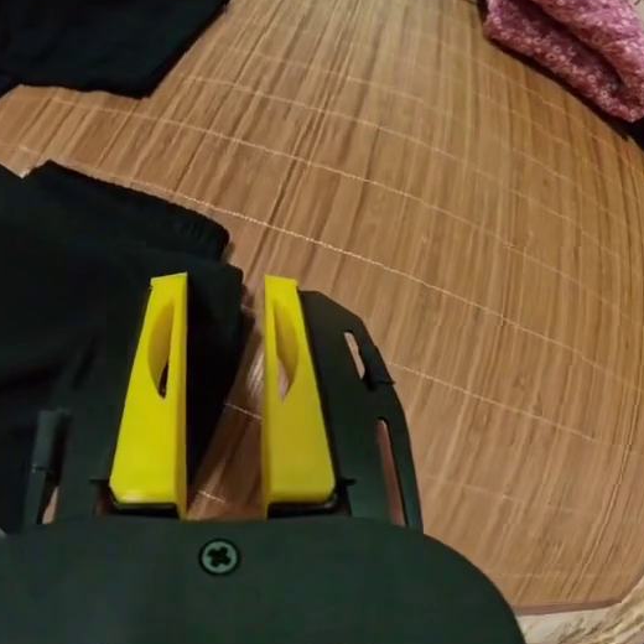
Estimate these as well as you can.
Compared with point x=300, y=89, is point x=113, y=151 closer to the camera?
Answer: Yes
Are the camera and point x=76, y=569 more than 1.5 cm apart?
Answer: Yes
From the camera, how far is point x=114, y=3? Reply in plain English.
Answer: Point x=114, y=3 has a depth from the camera of 23.8 cm.
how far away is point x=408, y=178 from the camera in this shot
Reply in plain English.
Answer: The range from the camera to point x=408, y=178 is 27.4 cm.
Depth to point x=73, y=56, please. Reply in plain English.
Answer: In camera coordinates, point x=73, y=56 has a depth of 22.9 cm.
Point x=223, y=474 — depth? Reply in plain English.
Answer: Judging by eye, point x=223, y=474 is 21.6 cm from the camera.
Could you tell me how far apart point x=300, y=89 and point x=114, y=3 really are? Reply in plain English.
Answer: The distance from point x=300, y=89 to point x=114, y=3 is 26.1 cm.
